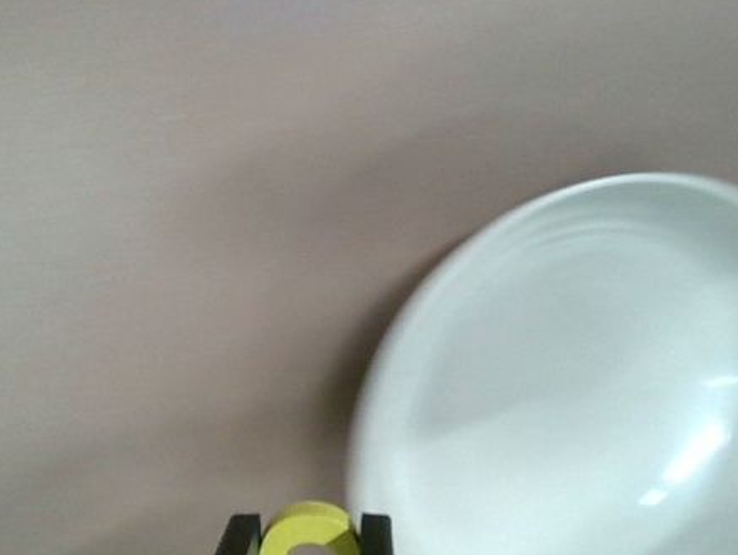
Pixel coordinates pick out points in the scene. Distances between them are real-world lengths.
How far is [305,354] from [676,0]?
18.3 cm

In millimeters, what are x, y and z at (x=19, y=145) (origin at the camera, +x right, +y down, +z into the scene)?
(-109, -41, 203)

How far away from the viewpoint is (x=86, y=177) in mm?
208

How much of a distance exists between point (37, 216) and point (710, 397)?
0.259 m

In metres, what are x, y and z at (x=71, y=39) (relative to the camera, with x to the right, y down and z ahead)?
(-0.092, -0.073, 0.202)

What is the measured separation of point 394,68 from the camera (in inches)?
8.76

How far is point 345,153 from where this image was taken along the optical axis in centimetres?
22.3

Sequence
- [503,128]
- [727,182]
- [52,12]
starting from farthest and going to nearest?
[727,182]
[503,128]
[52,12]

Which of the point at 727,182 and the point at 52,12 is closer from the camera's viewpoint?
the point at 52,12

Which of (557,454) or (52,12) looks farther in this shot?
(557,454)

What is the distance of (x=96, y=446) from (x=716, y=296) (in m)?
0.237

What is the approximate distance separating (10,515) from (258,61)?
176mm

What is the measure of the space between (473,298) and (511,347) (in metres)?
0.025

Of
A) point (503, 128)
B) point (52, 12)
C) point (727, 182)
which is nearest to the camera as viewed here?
point (52, 12)

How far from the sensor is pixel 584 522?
0.259m

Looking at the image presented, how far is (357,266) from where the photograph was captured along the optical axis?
0.229 metres

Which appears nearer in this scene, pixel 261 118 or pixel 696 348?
pixel 261 118

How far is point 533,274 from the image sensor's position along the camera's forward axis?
23.7 cm

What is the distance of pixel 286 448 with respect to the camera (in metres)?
0.234

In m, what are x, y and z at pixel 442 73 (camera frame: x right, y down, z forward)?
(0.025, -0.069, 0.226)

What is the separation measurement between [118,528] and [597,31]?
9.67 inches

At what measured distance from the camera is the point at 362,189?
226mm

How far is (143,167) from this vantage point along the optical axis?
211 mm
